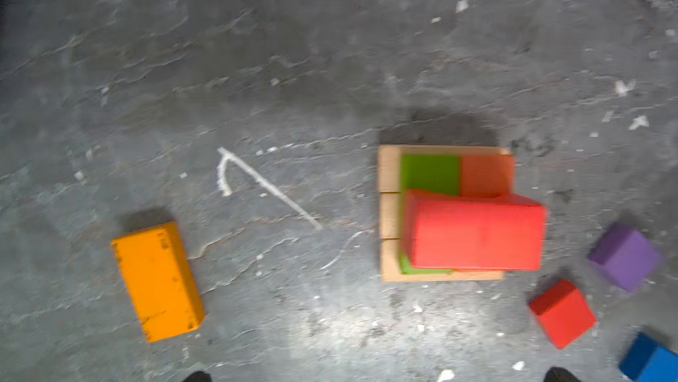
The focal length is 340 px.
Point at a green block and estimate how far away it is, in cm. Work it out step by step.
Position in the image: (428, 171)
Opposite edges: (400, 173), (460, 175)
Size in the image = √((460 - 400)² + (175 - 173)²) = 60 px
Real size ≈ 3.1 cm
Distance from the camera = focal length × real size / size in the image = 340 × 3.1 / 60 = 17.6 cm
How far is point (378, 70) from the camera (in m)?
0.191
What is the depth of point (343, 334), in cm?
21.5
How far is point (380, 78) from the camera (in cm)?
19.2
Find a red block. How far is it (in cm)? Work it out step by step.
Position in the image: (565, 315)
Opposite edges: (542, 328), (584, 299)
Size in the image = √((584 - 542)² + (328 - 299)²) = 51 px
Real size ≈ 3.2 cm
Distance from the camera = focal length × real size / size in the image = 340 × 3.2 / 51 = 21.3 cm
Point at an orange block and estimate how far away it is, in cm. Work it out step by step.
Position in the image: (150, 253)
Opposite edges: (142, 230), (177, 335)
Size in the image = √((177 - 142)² + (335 - 230)²) = 111 px
Real size ≈ 5.8 cm
Distance from the camera = focal length × real size / size in the image = 340 × 5.8 / 111 = 17.8 cm
